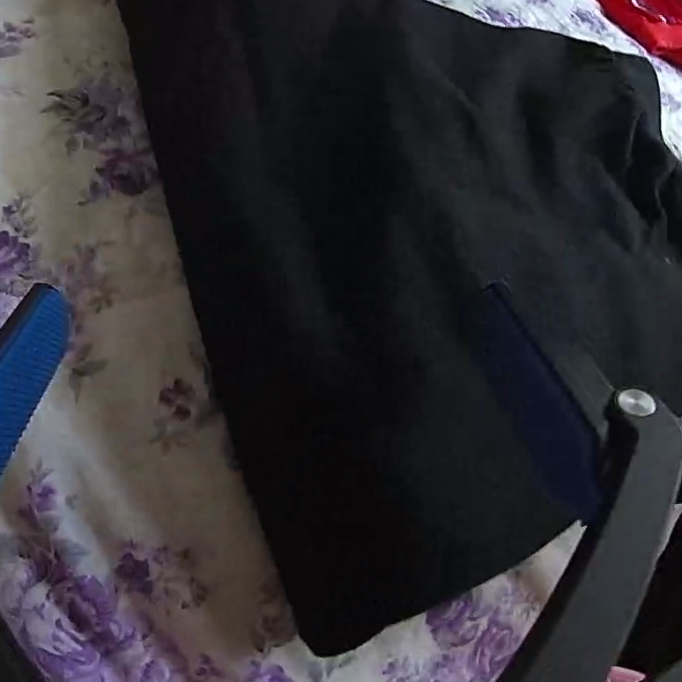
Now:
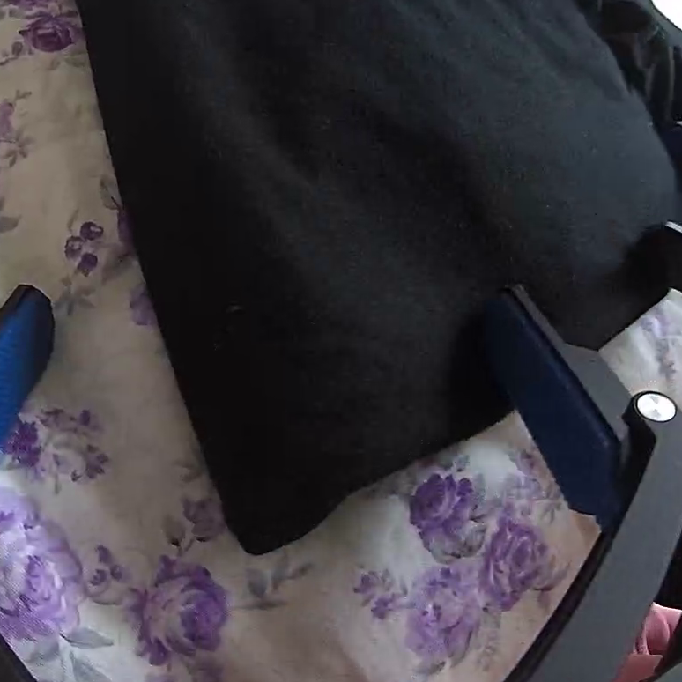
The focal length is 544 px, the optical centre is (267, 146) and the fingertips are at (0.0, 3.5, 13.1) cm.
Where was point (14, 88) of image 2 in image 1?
[95, 233]
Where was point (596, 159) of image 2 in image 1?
[607, 317]
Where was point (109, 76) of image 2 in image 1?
[184, 225]
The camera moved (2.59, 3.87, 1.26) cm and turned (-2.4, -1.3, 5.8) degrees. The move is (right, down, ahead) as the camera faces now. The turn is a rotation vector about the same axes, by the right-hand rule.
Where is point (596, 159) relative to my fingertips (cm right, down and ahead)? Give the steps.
Match in image 1: (607, 317)
Lens distortion: too large to triangulate
Depth by eye ≈ 13.7 cm
Right of the camera ≈ 9.5 cm
Down from the camera ≈ 0.4 cm
Offset = (right, down, depth) - fingertips = (9.5, 0.4, 13.7) - (0.0, 3.5, 13.1) = (9.5, -3.1, 0.6) cm
Would closing now pinch that exact spot? no
